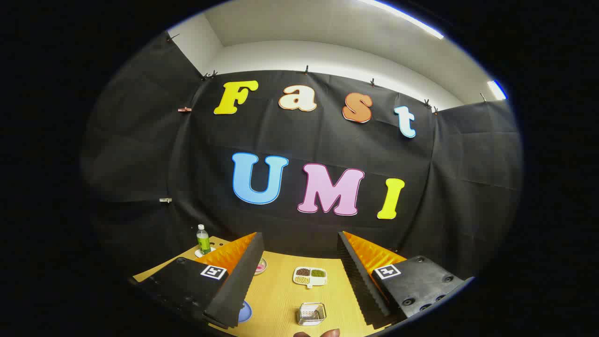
depth from camera for point (x=265, y=242)
Measure in centimeters. Digits only.
86
depth from camera for point (x=414, y=155)
Measure in centimeters. Digits only.
85
depth from camera for point (x=273, y=274)
Measure in centimeters. Digits only.
58
depth from camera for point (x=271, y=83)
Measure in centimeters. Digits only.
86
depth from camera for point (x=295, y=121)
Measure in centimeters. Digits only.
86
depth from camera for point (x=302, y=247)
Measure in centimeters. Digits only.
86
What depth would a depth sensor at the camera report for point (x=188, y=152)? Measure in centimeters. Digits only.
87
Estimate the distance that separates point (x=295, y=121) and point (x=271, y=83). Measure in centimeters. Digits only.
40
